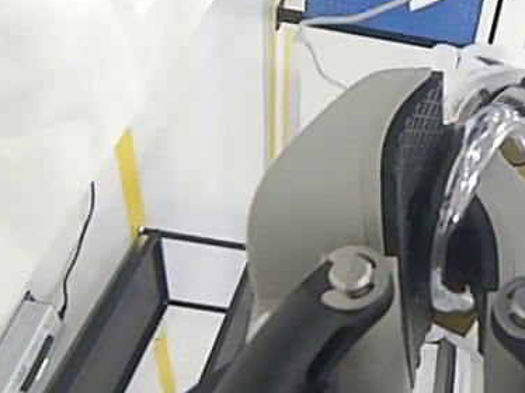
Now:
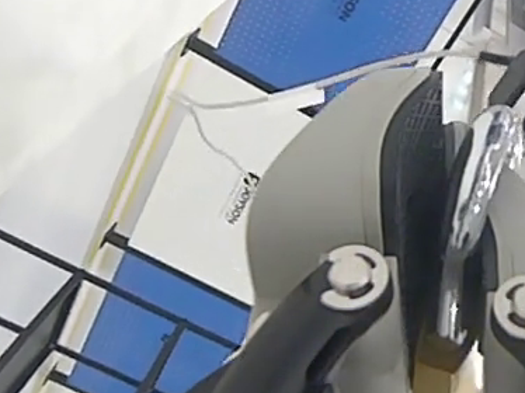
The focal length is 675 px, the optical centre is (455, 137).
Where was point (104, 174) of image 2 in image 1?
[252, 158]
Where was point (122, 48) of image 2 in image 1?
[128, 44]
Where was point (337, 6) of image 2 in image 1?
out of view
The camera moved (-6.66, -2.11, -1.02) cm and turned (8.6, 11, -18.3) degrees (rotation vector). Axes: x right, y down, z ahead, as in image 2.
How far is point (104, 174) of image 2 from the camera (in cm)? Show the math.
In image 1: (252, 158)
Lens distortion: too large to triangulate
Estimated depth ≈ 351.5 cm
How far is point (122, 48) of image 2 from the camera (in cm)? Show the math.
In image 1: (128, 44)
Lens distortion: small
Without the rotation = (128, 44) rotated by (-8.6, -11, 18.3) degrees = (-3, 11)
Disparity in x = -3 - 122 = -125 px
Pixels from centre = -3 - 455 = -458 px
Depth = (focal length · move right - pixels from centre · move ahead) / disparity = (675 · (-6.66) - (-458) · (-1.02)) / (-125) = (-4495.5 - 467.16) / (-125) = -4962.66 / (-125) = 39.7 cm
